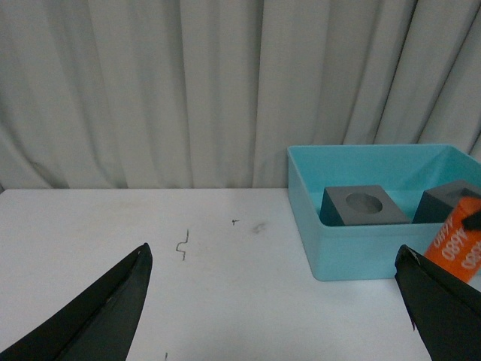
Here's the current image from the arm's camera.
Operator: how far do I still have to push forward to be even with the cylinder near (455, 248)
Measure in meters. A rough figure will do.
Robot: The approach-axis offset between the TCP and the cylinder near (455, 248) is 0.14 meters.
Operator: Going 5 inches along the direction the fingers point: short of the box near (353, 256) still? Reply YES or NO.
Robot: YES.
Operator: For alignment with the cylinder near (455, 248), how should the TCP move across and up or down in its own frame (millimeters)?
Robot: To center the cylinder near (455, 248) on the tool axis, the gripper moves 196 millimeters to the right and 125 millimeters down.
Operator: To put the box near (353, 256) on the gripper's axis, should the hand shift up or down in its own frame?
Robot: In the end effector's frame, the vertical direction toward the box near (353, 256) is down.
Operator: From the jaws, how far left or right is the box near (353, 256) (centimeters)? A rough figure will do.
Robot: I need to move sideways to line up with the box near (353, 256), and the move is 14 centimeters to the right.
